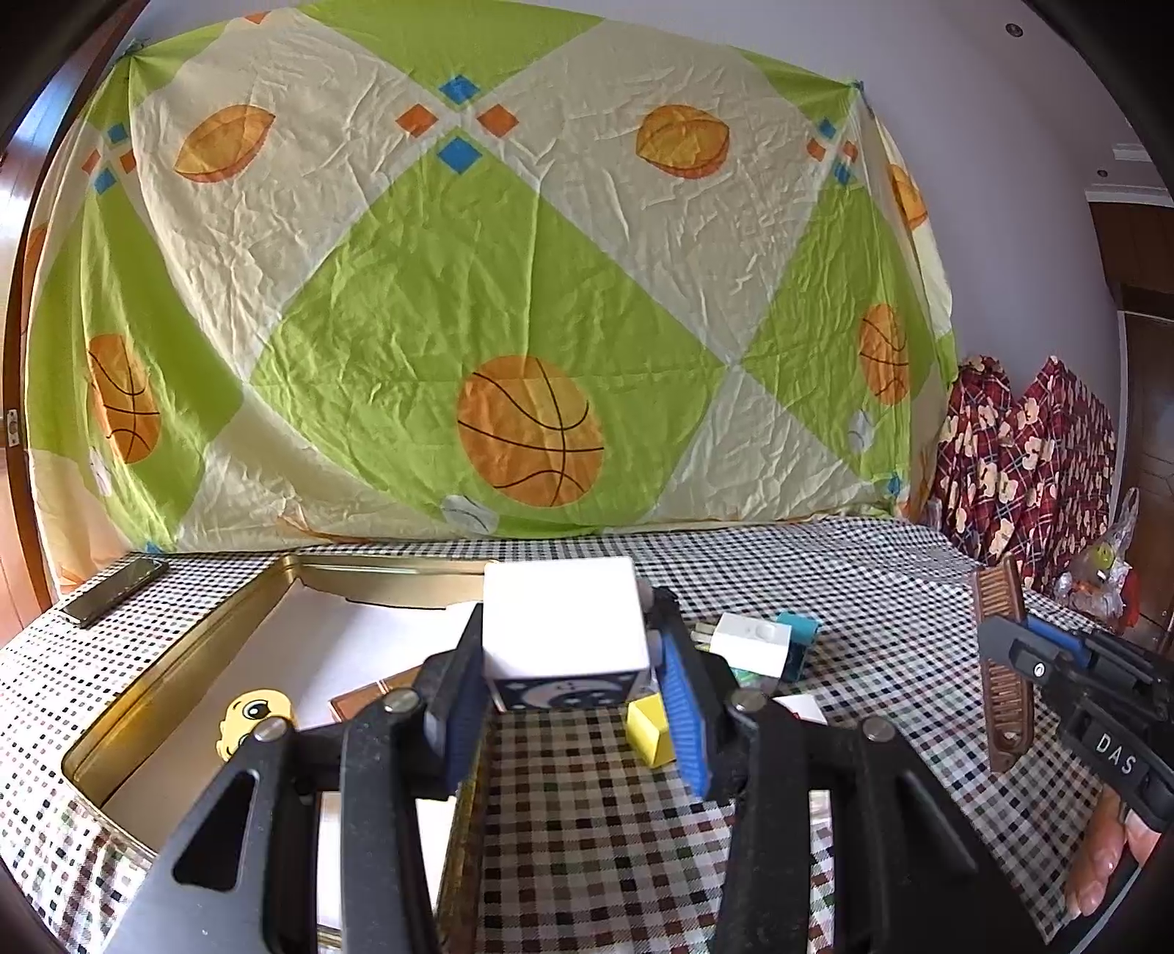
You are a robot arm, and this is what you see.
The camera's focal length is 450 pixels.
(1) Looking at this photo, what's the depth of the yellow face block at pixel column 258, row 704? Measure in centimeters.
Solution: 16.9
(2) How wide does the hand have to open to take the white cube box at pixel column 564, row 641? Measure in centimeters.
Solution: 3.8
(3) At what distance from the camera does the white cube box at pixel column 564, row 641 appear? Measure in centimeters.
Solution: 9.8
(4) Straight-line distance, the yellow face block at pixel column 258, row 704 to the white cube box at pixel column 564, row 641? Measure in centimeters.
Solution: 18.8
